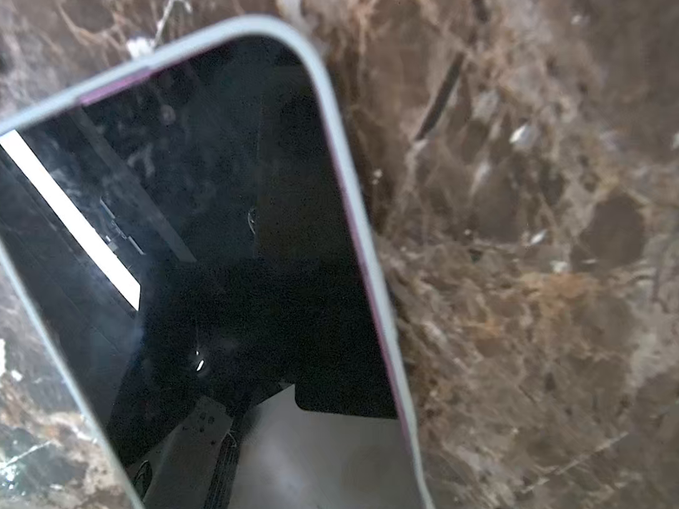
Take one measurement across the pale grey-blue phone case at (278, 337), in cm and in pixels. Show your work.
True span: about 7.8 cm
Opposite edges: (75, 401), (390, 303)
Span in pixels = sqrt((390 - 75)^2 + (401 - 303)^2) = 330 px
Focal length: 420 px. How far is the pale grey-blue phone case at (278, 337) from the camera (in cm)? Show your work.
Depth = focal length * true span / span in pixels = 420 * 7.8 / 330 = 9.9 cm
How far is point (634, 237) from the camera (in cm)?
9.3
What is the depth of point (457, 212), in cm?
9.3
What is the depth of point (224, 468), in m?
0.114
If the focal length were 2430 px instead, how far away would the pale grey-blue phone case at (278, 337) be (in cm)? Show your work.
Depth = focal length * true span / span in pixels = 2430 * 7.8 / 330 = 57.4 cm
